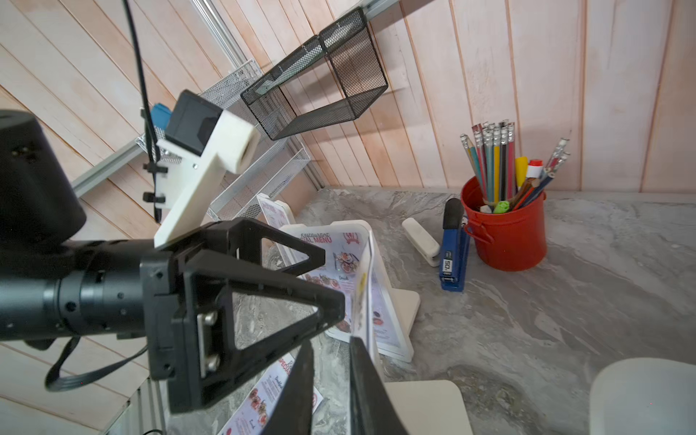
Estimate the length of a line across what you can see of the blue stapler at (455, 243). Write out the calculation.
Actual span ≈ 15.1 cm
Edge pixels: (451, 291), (459, 200)
Apparent span = √((459 − 451)² + (291 − 200)²) = 91 px
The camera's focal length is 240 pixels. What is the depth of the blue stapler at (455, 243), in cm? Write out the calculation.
Distance from the camera = focal length × actual span ÷ apparent span = 240 × 15.1 ÷ 91 = 39.8 cm
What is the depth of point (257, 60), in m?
0.72
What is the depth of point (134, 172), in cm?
61.2
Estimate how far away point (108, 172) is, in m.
0.56
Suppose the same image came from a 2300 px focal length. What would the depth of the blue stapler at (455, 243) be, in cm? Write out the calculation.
Distance from the camera = focal length × actual span ÷ apparent span = 2300 × 15.1 ÷ 91 = 381.6 cm
